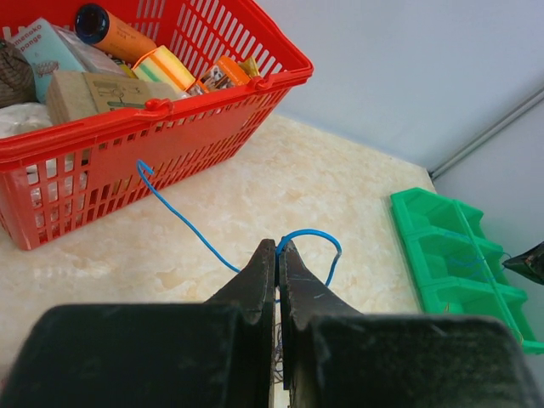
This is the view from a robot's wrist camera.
1. Range to pixel (123, 69) in cm?
~51.8 cm
2. What distance separates pixel (18, 144) from the camera in cm?
~22.9 cm
3. From where this photo was taken, how far away is pixel (388, 129) in cm?
~93.6 cm
4. How far does pixel (252, 201) lie from the point of view of this shot in cm?
~63.0 cm
5. Estimate how far from the lens pixel (198, 377) is. [cm]
~3.0 cm
